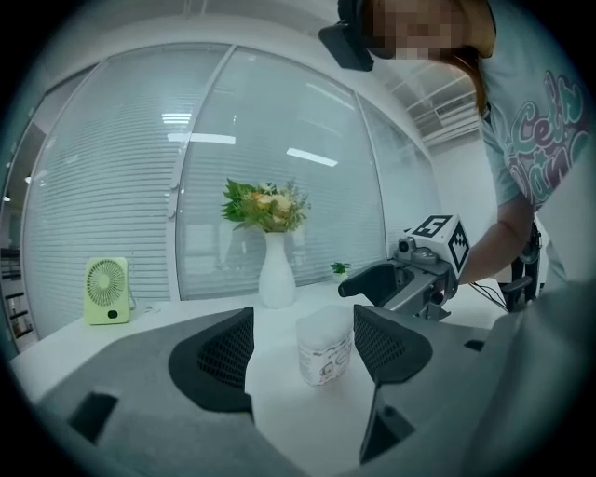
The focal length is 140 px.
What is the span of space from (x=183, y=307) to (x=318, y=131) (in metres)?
0.958

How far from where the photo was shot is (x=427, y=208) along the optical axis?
1.399m

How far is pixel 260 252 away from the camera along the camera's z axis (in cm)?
49.5

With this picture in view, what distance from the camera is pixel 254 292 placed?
471 mm

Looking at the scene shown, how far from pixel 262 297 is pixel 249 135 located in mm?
616

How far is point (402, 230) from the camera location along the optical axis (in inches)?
38.38

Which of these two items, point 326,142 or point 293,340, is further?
point 326,142

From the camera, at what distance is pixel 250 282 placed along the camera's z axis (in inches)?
18.55

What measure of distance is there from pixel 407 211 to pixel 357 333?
1348 millimetres

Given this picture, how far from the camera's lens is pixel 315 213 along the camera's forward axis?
2.008 ft

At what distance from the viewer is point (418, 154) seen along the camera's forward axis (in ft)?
5.020

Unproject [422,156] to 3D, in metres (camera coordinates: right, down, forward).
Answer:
(1.900, -1.309, 1.629)

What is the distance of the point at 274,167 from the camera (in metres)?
0.537

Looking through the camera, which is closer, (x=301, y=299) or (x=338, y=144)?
(x=301, y=299)

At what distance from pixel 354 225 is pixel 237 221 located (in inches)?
23.11

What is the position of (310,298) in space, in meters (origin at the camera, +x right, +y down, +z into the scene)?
(0.027, 0.184, 0.413)

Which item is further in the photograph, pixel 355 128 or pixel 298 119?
pixel 355 128
